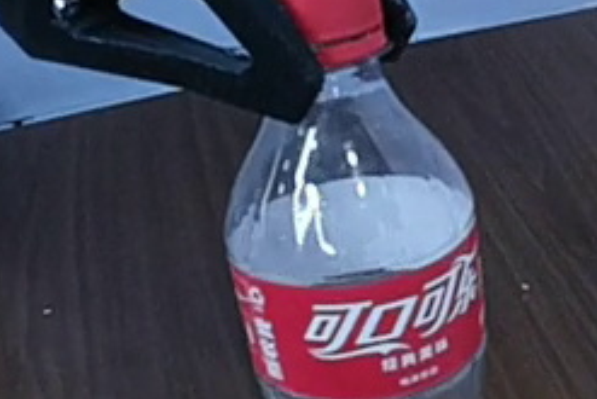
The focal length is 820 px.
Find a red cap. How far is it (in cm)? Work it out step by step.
Location: (327, 8)
Opposite edges: (299, 25), (382, 8)
Span in the image = sqrt((382 - 299)^2 + (25 - 8)^2) = 85 px
Actual span ≈ 1.8 cm
Depth = focal length * actual span / span in the image = 820 * 1.8 / 85 = 17.4 cm
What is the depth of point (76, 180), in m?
0.61
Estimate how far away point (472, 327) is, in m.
0.19
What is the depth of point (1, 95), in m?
0.73
